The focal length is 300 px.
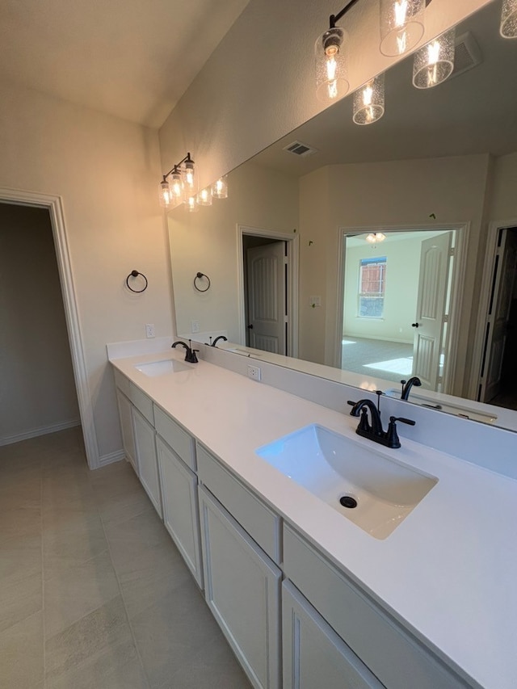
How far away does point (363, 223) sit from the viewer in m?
1.24

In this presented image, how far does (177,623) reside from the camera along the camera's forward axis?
1.32 m

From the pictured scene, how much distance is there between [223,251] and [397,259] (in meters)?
1.21

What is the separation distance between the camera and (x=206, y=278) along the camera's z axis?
89.7 inches

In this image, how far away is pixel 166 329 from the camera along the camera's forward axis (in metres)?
2.70

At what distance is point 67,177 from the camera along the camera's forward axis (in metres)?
2.11

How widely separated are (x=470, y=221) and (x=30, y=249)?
11.5 ft

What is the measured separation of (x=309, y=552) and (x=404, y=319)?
3.05ft

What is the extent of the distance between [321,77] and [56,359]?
3.35 m

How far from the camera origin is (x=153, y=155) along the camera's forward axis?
2.43 m

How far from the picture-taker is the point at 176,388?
1680mm

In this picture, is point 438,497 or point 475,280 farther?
point 475,280

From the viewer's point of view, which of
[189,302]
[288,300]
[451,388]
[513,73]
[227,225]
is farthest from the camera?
[189,302]

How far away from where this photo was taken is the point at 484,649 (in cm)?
45

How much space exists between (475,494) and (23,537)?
237 cm

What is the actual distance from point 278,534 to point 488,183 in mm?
1164

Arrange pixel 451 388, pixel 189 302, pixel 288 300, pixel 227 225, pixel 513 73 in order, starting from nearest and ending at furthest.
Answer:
1. pixel 513 73
2. pixel 451 388
3. pixel 288 300
4. pixel 227 225
5. pixel 189 302

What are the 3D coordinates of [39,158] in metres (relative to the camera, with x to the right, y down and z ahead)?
(-1.48, -1.25, 2.00)

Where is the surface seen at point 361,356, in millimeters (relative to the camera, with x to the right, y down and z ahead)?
(471, 55, 1353)

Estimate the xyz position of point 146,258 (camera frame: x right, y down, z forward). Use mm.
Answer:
(-946, -724, 2500)

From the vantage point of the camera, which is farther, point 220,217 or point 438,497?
point 220,217

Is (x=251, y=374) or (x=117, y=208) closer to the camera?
(x=251, y=374)

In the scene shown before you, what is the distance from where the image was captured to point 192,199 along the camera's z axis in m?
2.21
